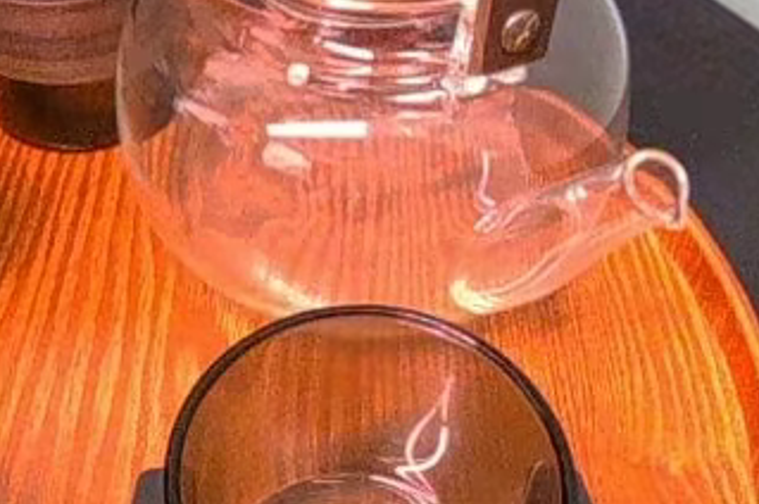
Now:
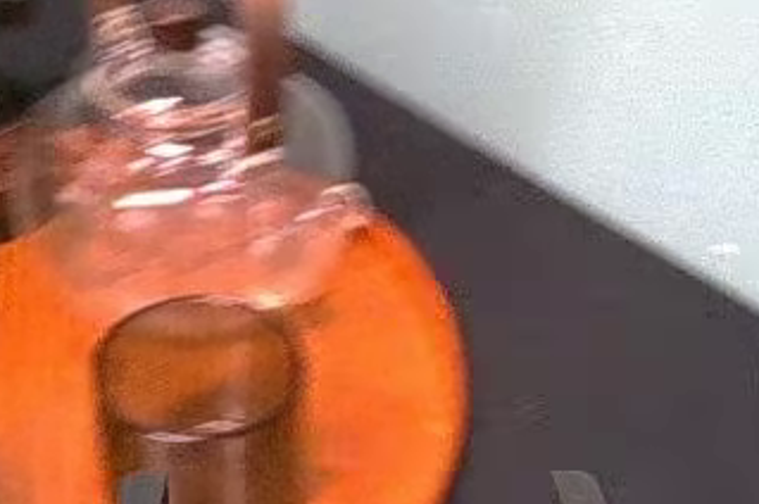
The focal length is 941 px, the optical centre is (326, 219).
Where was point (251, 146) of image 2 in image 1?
[482, 58]
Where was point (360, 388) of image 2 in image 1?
[611, 453]
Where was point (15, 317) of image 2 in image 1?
[110, 265]
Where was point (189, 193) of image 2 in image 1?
[370, 127]
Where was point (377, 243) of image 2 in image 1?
hidden
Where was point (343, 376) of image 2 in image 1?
[584, 426]
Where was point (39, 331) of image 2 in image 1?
[139, 292]
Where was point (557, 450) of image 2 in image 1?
out of view
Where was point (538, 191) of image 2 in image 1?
out of view
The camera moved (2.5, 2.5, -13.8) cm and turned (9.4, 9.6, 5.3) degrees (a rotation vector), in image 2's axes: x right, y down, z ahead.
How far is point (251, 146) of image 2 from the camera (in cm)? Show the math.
Same point in image 1: (482, 58)
Lens distortion: small
With the camera's turn undone = (482, 58) rotated by (-9.4, -9.6, -5.3) degrees = (314, 209)
Disparity in x = 314 − 251 = 63 px
Pixels from centre = 314 − 326 = -12 px
Depth = (focal length × move right − pixels from centre × move ahead) / disparity = (941 × 2.5 − (-12) × (-13.8)) / 63 = (2352.5 − 165.6) / 63 = 2186.9 / 63 = 34.7 cm
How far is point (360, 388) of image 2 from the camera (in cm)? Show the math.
Same point in image 1: (611, 453)
Lens distortion: small
With the camera's turn undone = (611, 453) rotated by (-9.4, -9.6, -5.3) degrees = (484, 592)
Disparity in y = 592 − 388 = 204 px
Pixels from centre = 592 − 219 = 373 px
Depth = (focal length × move down − pixels from centre × move ahead) / disparity = (941 × 2.5 − 373 × (-13.8)) / 204 = (2352.5 − (-5147.4)) / 204 = 7499.9 / 204 = 36.8 cm
